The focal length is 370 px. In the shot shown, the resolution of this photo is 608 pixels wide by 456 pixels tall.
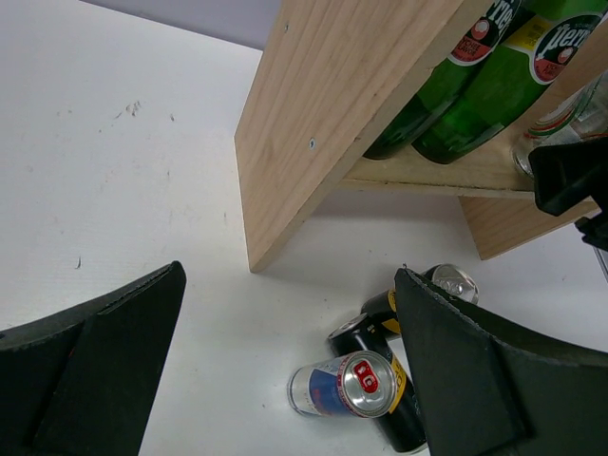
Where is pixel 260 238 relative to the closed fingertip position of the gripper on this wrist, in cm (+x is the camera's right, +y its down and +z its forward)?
(-3.9, -0.9, 25.5)

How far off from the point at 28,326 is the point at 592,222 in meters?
0.33

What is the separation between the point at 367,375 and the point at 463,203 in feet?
1.40

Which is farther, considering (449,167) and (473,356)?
(449,167)

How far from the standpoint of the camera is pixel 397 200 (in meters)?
0.58

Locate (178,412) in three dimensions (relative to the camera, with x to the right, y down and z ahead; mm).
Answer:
(-121, 178, 360)

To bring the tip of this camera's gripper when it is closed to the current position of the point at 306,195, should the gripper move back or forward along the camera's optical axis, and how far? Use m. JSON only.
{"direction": "forward", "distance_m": 0.146}

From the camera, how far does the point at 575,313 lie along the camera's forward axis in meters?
0.64

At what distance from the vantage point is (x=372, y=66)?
0.688 ft

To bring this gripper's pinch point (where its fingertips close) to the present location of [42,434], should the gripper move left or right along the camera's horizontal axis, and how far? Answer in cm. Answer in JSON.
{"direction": "left", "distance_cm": 4.4}

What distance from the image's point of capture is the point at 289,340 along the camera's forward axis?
1.410 ft

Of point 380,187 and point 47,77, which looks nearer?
point 380,187

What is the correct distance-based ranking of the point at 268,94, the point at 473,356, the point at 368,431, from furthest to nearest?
1. the point at 368,431
2. the point at 268,94
3. the point at 473,356

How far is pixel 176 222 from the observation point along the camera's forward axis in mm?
437

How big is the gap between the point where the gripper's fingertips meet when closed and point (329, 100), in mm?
155

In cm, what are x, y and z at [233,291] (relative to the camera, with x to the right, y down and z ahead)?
(-8.0, 7.0, 42.9)

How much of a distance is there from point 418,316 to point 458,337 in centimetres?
3.0

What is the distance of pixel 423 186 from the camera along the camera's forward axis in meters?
0.31

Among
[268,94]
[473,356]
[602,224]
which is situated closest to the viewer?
[473,356]

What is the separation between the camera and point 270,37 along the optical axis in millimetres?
365

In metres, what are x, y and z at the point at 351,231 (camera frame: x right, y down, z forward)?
(0.070, 0.001, 0.527)

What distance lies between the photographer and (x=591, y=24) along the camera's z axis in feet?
0.72

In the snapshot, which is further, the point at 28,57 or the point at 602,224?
the point at 28,57

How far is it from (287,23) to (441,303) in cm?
30.1

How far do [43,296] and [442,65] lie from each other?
396mm

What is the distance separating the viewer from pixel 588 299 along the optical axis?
66.3cm

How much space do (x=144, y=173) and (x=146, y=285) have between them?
1.214ft
